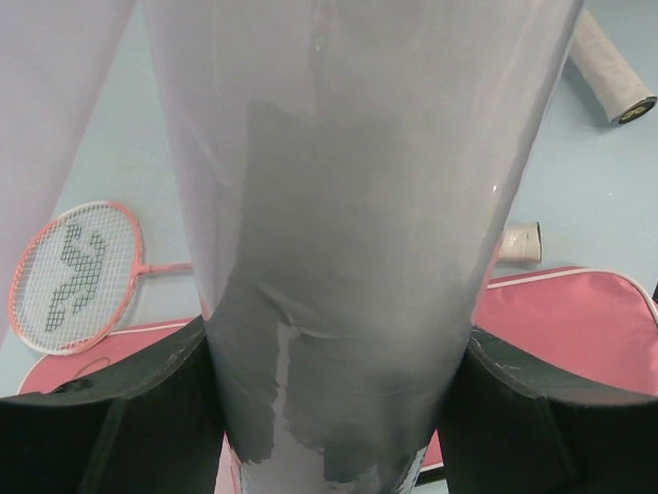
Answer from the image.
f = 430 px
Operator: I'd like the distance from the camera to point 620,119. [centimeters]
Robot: 31.2 cm
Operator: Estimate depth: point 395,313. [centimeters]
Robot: 7.6 cm
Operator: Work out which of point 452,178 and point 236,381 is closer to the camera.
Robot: point 452,178
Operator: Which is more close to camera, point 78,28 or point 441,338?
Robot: point 441,338
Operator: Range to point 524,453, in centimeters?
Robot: 6.7 cm
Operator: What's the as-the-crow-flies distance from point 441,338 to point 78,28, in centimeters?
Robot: 68.8 cm
